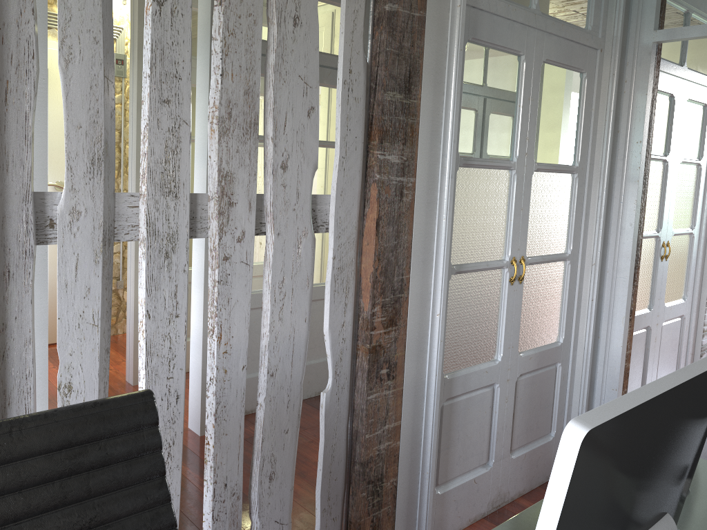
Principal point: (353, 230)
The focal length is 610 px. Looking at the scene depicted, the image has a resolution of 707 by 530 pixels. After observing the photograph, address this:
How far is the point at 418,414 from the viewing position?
7.25 feet

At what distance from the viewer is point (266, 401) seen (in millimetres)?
1803

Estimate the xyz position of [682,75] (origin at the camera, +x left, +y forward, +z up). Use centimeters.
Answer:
(-188, 349, 89)

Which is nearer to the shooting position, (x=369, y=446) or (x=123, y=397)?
(x=123, y=397)

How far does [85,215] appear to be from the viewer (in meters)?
1.40

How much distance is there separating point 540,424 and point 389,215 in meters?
1.54

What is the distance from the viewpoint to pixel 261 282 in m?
4.61

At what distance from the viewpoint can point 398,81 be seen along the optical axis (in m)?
1.96

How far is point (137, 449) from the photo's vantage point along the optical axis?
1.18 metres

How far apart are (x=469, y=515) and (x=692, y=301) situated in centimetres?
237

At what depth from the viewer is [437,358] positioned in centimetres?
221

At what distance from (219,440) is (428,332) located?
83cm

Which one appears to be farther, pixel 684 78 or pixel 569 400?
pixel 684 78

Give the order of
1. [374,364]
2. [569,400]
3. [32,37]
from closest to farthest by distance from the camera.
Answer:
[32,37] → [374,364] → [569,400]

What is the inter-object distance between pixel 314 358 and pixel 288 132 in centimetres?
244

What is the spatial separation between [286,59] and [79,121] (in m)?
0.60

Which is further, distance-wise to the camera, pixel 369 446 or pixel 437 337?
pixel 437 337

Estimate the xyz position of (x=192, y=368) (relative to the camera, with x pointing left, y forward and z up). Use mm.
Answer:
(879, 3335, -749)

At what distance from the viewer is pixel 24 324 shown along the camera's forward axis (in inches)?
52.7

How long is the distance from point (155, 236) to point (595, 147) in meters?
2.20

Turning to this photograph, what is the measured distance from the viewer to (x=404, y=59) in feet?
6.43

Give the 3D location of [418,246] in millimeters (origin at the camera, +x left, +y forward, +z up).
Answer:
(-225, 2106, -55)

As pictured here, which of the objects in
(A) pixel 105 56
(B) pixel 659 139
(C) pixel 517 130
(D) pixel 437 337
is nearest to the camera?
(A) pixel 105 56
